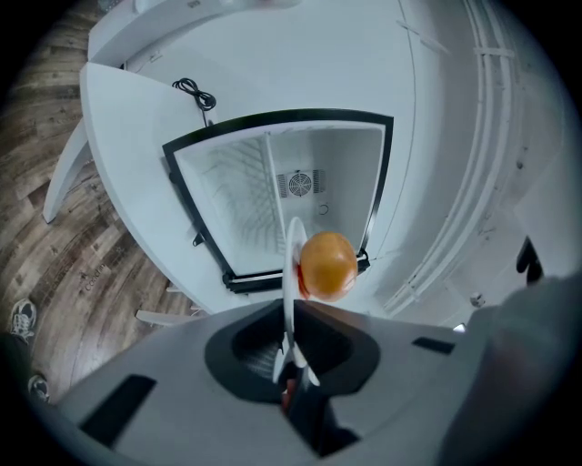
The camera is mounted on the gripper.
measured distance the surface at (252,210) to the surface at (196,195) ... 0.26 m.
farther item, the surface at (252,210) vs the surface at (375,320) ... The surface at (252,210).
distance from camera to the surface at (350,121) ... 0.20 m.
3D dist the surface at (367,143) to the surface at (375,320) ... 0.35 m.
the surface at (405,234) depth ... 1.49 m.
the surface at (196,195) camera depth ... 0.26 m.
